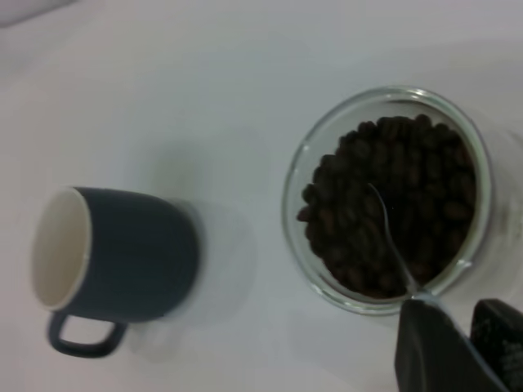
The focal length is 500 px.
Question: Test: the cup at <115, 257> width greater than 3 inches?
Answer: Yes

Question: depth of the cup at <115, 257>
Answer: Around 31.0 centimetres

